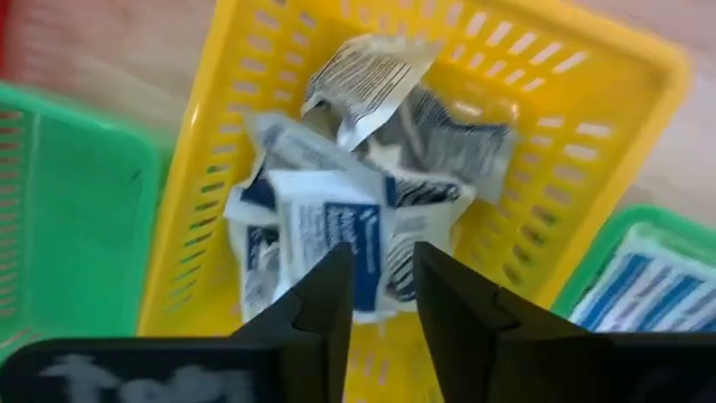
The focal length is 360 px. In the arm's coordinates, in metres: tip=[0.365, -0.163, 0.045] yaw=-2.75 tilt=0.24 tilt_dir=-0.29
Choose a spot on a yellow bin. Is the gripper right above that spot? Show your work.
Yellow bin: at (559, 102)
Where the gripper would land: (391, 258)
Offset right in the image ≈ 0.053 m
Offset up in the image ≈ 0.048 m
Image right, in the arm's axes = (cos(yaw), sin(yaw)) = (cos(-2.75), sin(-2.75)) = (-0.924, -0.382)
Image up, in the arm's axes = (-sin(yaw), cos(yaw)) = (0.382, -0.924)
Move = offset right × image right + offset up × image up = 0.053 × (-0.924, -0.382) + 0.048 × (0.382, -0.924) = (-0.031, -0.065) m
Goal = tip + move = (0.365, -0.163) + (-0.031, -0.065) = (0.334, -0.228) m
Length of the move = √((-0.031)² + (-0.065)²) = 0.072 m
Lined up (within 0.02 m)? 0.072 ≥ 0.02, so no
